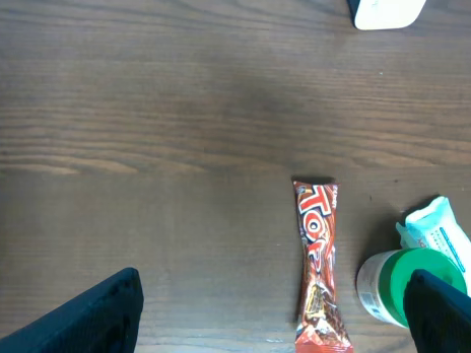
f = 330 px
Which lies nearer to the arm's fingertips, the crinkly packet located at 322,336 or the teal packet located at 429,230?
The crinkly packet.
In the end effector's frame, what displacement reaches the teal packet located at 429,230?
6.4 inches to the right, 5.1 inches down and 8.0 inches forward.
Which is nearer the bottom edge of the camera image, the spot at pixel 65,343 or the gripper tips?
The spot at pixel 65,343.
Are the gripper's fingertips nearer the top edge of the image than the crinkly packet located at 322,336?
Yes.
